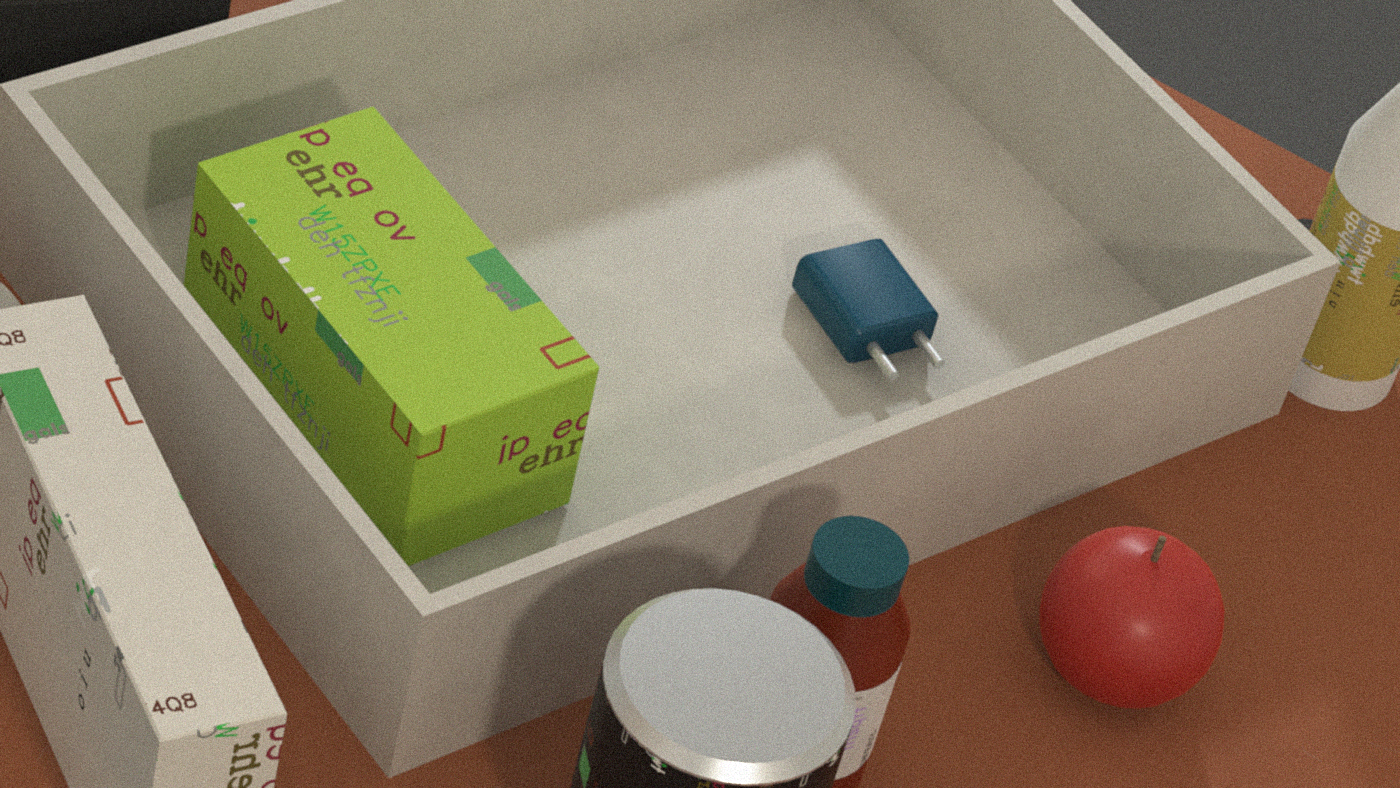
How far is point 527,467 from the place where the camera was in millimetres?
1317

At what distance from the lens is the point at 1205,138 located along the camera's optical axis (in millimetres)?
1437

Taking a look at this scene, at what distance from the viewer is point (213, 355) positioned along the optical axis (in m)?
1.266

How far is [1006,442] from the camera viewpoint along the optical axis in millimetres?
1346

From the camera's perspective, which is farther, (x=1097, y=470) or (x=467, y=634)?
(x=1097, y=470)

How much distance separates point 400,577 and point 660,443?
186 millimetres

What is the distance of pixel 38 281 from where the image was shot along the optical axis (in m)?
1.357

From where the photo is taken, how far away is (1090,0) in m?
3.049

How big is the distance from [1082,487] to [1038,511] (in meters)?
0.019

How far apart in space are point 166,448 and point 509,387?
0.117m

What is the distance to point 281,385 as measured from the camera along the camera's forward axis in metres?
1.339

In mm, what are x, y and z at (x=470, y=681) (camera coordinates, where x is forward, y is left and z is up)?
(1245, 70, -88)

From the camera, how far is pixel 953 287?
1464mm

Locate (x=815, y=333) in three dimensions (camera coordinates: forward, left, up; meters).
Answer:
(1.433, -0.041, 0.021)

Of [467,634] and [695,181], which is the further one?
[695,181]

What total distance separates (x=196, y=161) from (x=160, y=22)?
0.053 metres

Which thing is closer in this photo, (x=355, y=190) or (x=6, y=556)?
(x=6, y=556)
